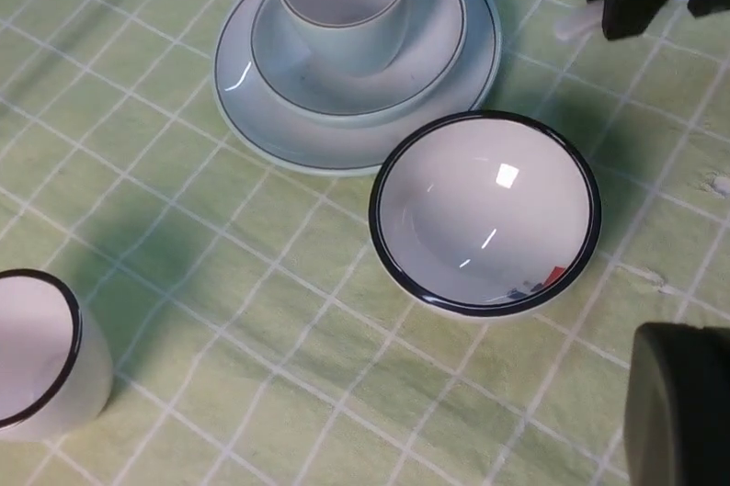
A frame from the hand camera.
Would turning the camera left swing it away from or toward the bowl seen at x=484, y=209?

away from

When the bowl seen at x=484, y=209 is dragged toward the photo's centre, which side of it leads, right or left?

left

To protect a centred gripper from the cup seen at x=17, y=367, on which side should a bumper pad go, left or right?

left

